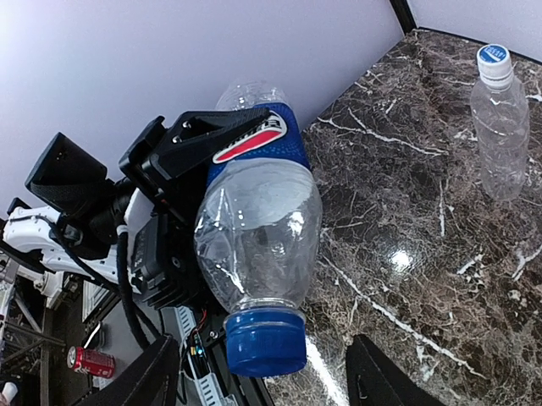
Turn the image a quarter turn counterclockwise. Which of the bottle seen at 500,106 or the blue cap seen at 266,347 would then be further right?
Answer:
the blue cap
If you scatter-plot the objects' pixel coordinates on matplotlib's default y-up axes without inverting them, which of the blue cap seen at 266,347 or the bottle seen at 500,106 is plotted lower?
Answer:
the bottle
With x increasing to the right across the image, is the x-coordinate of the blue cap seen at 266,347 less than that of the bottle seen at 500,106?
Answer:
yes
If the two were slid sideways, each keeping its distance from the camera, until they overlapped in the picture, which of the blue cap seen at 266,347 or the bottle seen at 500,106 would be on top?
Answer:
the blue cap
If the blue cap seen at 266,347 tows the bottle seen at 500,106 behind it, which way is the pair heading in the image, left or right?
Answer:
left
